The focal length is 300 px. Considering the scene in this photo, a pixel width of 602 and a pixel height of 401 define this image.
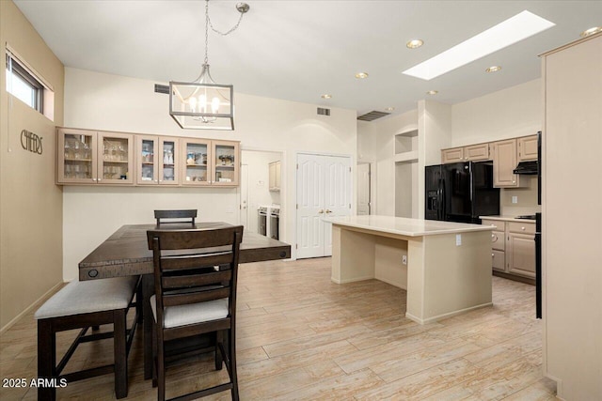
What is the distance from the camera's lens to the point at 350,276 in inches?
158

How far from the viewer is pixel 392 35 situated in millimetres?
3203

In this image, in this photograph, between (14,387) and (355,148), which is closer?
(14,387)

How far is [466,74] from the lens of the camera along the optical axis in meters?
4.23

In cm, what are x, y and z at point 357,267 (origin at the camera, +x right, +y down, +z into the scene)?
(79, 92, 408)

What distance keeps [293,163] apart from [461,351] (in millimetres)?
3894

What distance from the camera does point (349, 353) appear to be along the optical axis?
2223mm

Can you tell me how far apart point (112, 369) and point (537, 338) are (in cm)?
315

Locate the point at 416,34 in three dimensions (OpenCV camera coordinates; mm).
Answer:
(1239, -1790, 3178)

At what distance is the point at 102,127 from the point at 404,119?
5.37 meters

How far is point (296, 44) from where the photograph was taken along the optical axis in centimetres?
337

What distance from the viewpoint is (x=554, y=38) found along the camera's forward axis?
10.7ft

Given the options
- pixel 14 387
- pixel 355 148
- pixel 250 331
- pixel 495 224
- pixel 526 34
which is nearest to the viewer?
pixel 14 387

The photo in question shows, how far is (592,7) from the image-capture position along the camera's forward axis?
2.69m

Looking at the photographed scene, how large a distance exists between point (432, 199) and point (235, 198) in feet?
11.3

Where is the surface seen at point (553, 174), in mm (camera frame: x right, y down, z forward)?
(1478, -154, 1730)

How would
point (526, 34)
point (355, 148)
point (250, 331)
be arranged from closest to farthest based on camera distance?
point (250, 331) < point (526, 34) < point (355, 148)

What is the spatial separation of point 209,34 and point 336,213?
12.4 ft

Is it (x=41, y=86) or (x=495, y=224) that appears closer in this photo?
(x=41, y=86)

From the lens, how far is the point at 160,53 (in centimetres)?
358

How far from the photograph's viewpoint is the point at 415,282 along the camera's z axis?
9.25 feet

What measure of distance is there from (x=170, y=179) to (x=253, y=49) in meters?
2.15

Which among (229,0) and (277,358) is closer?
(277,358)
